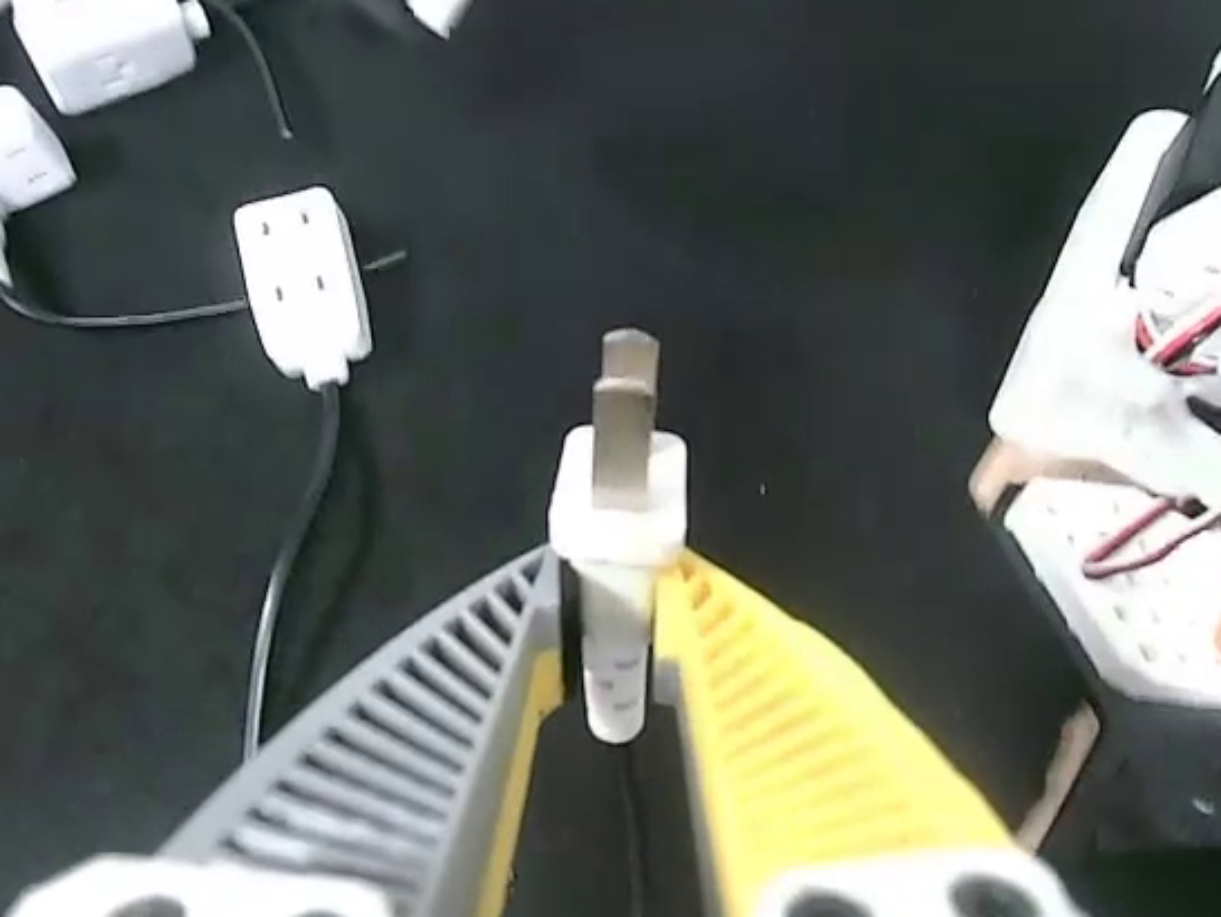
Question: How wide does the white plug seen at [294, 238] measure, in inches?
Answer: 1.2 inches wide.

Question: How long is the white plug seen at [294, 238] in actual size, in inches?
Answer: around 2.3 inches

